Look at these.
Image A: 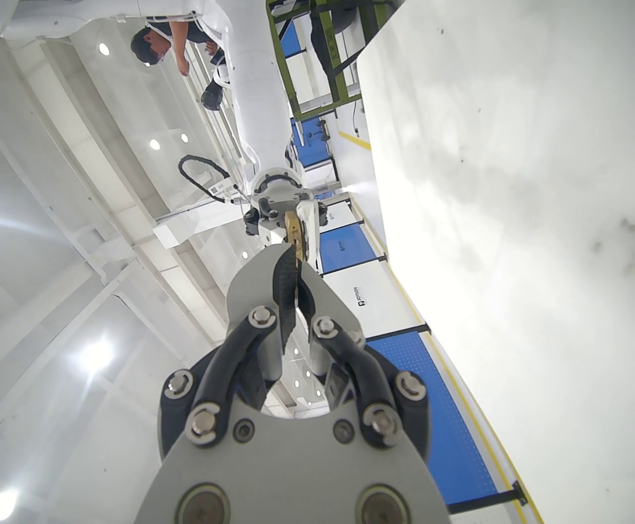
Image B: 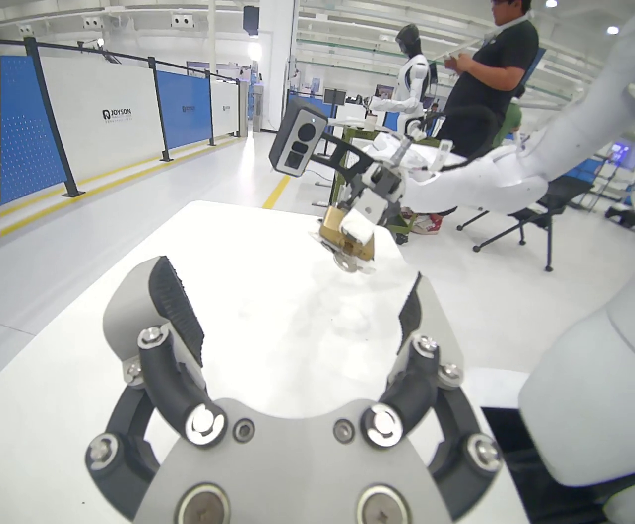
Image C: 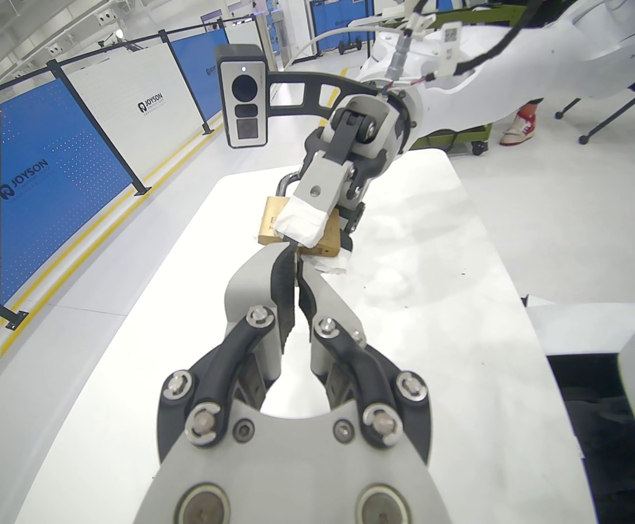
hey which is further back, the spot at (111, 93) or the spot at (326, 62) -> Ranking the spot at (111, 93) and the spot at (326, 62) by depth, the farther comes out as the spot at (326, 62).
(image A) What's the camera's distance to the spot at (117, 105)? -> The spot at (117, 105) sits 351.8 cm from the camera.
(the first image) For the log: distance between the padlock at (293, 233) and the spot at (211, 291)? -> Between the padlock at (293, 233) and the spot at (211, 291), the distance is 475.9 cm.
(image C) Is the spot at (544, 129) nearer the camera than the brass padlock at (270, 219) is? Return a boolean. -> false
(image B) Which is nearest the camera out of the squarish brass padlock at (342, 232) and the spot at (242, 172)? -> In the comparison between the squarish brass padlock at (342, 232) and the spot at (242, 172), the closer to the camera is the squarish brass padlock at (342, 232).
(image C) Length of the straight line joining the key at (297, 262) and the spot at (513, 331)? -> Measured point to point, the key at (297, 262) and the spot at (513, 331) are 29.5 cm apart.
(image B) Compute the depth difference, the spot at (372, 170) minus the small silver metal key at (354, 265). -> The distance from the camera to the spot at (372, 170) exceeds that to the small silver metal key at (354, 265) by 4.6 cm.
